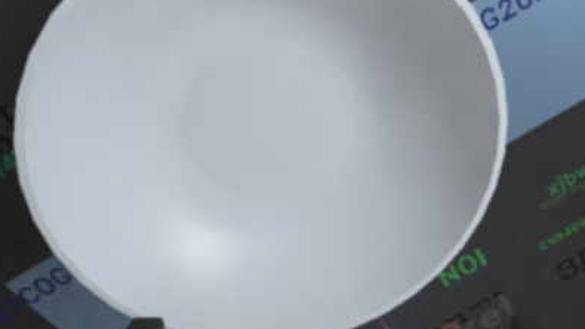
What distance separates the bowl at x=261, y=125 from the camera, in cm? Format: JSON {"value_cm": 24.7}
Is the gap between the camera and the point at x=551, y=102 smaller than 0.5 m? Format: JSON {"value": true}
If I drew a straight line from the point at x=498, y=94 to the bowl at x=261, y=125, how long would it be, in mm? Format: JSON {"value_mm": 98}
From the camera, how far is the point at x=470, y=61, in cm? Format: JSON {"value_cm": 20.9}
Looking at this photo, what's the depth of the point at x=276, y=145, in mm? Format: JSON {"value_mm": 252}
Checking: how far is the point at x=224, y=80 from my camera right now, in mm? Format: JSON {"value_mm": 236}
